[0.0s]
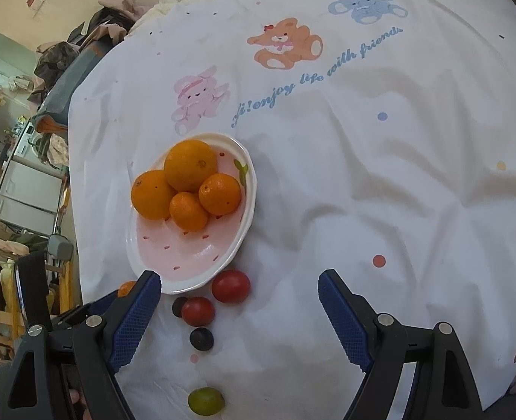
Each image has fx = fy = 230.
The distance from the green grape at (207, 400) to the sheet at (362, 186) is 23.3 cm.
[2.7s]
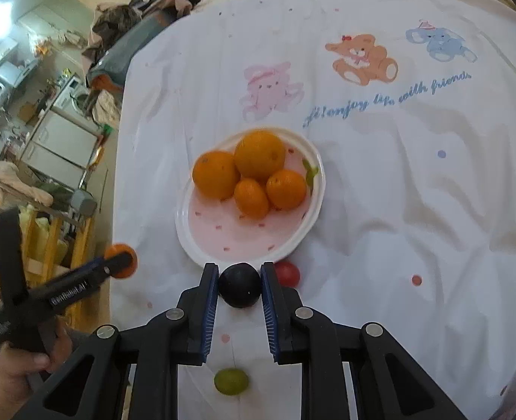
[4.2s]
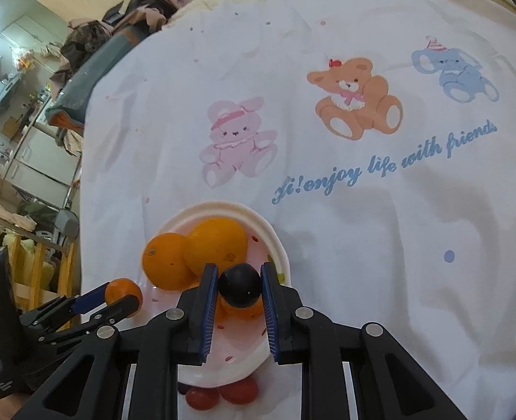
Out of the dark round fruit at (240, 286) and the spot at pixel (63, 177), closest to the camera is the dark round fruit at (240, 286).
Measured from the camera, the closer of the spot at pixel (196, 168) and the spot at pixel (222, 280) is the spot at pixel (222, 280).
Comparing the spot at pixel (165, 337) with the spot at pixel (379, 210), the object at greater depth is the spot at pixel (379, 210).
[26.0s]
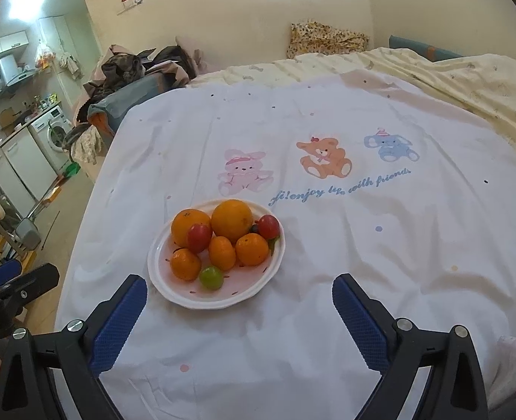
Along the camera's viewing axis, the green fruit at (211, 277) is 27.7 cm out.
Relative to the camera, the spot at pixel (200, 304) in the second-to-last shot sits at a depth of 8.3 cm.
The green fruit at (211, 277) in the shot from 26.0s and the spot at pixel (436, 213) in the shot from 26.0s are 34.1 cm apart.
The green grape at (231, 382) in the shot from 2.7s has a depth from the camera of 17.5 cm.
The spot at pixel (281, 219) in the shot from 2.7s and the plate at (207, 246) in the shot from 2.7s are 9.6 cm apart.
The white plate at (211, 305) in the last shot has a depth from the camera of 24.4 cm.
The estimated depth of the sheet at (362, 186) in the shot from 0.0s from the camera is 18.3 cm.
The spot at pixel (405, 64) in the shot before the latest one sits 20.8 cm from the camera.
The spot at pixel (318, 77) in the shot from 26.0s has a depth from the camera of 82.3 cm.
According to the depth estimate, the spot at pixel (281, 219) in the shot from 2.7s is 25.8 cm from the camera.
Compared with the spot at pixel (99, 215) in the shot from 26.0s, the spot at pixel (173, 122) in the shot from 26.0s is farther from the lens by 26.7 cm.
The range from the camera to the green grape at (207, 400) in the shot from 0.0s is 15.2 cm.
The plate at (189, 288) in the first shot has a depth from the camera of 20.3 cm.
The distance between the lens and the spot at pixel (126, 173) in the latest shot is 47.1 cm.
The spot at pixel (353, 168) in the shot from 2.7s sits 23.3 cm from the camera.
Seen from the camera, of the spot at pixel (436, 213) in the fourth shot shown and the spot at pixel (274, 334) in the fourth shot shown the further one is the spot at pixel (436, 213) in the fourth shot shown.
